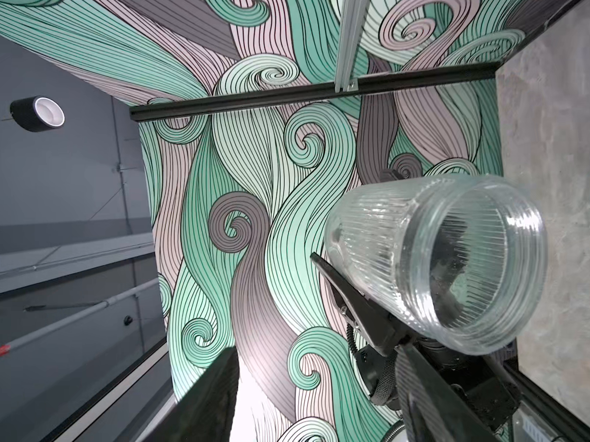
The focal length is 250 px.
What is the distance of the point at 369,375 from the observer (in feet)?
0.775

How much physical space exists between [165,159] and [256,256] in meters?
0.375

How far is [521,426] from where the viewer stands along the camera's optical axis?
576mm

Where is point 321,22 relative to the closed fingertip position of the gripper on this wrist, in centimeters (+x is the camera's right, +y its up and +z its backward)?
(4.2, 38.3, -34.5)

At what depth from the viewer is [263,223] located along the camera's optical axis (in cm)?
72.3

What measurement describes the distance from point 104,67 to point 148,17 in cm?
20.5

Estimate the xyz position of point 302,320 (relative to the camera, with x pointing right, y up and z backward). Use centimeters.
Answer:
(2.7, -27.0, -72.4)

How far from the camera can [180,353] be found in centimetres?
78.1

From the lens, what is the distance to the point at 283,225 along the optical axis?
2.349 feet

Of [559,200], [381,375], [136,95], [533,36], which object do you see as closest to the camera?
[381,375]

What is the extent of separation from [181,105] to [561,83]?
0.857 metres

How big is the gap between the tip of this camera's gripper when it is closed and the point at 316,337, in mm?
684

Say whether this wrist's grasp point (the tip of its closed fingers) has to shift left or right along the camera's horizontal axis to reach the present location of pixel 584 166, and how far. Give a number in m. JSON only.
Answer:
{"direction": "right", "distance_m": 0.485}

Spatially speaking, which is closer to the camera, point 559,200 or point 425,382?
point 425,382

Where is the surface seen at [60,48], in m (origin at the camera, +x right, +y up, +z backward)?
(-0.426, 0.294, -0.484)

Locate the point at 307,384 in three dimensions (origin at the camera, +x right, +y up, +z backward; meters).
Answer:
(0.040, -0.448, -0.734)

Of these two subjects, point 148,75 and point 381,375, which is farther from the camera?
point 148,75

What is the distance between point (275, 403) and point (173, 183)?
2.224 feet

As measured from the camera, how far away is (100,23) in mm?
427

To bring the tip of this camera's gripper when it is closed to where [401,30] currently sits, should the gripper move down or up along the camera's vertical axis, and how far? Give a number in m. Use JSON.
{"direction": "up", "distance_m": 0.402}

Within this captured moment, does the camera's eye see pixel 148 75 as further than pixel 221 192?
No

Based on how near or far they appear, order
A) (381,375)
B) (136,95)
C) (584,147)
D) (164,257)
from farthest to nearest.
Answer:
1. (164,257)
2. (136,95)
3. (584,147)
4. (381,375)

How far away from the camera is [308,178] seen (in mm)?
700

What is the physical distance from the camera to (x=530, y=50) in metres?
0.469

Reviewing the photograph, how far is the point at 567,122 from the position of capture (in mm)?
406

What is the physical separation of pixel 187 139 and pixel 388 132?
0.569 meters

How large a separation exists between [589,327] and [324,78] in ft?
2.354
